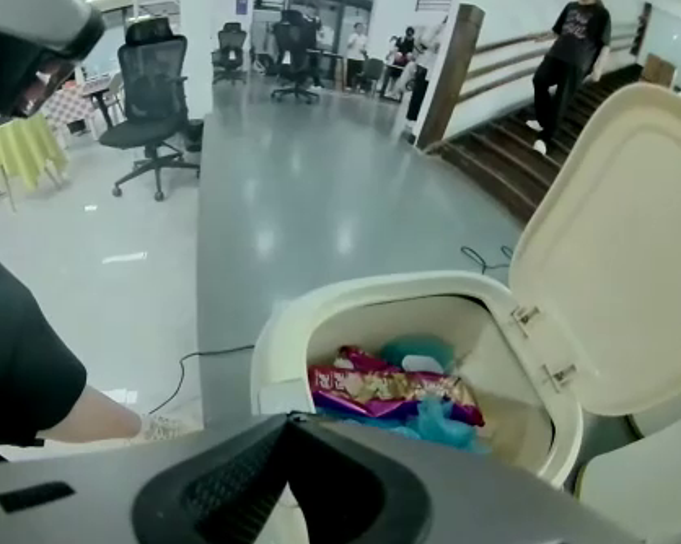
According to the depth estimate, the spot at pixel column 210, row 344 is fifty-six centimetres from the camera.
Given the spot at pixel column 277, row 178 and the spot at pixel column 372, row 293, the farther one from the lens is the spot at pixel column 277, row 178.
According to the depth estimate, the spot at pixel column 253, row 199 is one hundred seven centimetres from the camera.
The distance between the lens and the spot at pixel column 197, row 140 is one hundred ninety-four centimetres.
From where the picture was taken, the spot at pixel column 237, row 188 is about one hundred twelve centimetres away.
